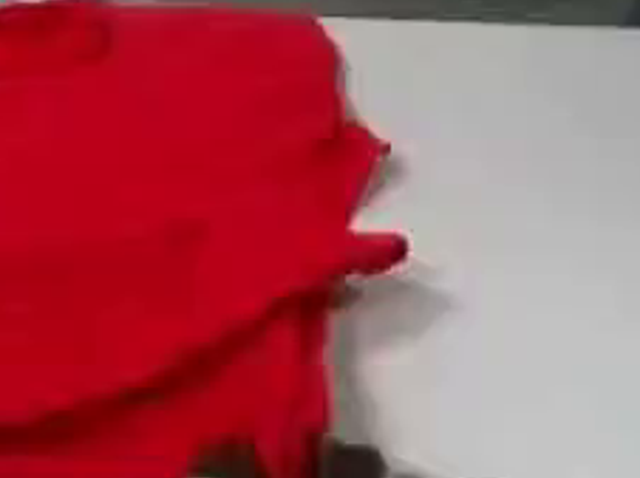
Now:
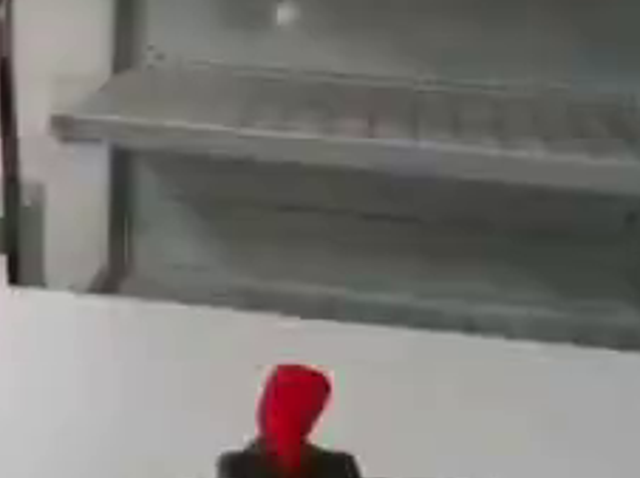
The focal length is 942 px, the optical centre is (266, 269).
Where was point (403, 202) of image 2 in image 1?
out of view
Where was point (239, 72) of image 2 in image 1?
out of view
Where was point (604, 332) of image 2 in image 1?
hidden
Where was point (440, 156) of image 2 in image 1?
out of view
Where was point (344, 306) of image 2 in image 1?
hidden
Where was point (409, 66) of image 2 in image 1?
out of view
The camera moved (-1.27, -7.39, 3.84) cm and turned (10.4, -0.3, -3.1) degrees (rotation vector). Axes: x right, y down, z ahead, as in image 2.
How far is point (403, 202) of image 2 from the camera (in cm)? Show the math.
In image 1: out of view, so can't triangulate
Estimated depth ≈ 154.8 cm
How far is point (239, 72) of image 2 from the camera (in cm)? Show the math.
In image 1: out of view, so can't triangulate
Estimated depth ≈ 151.7 cm
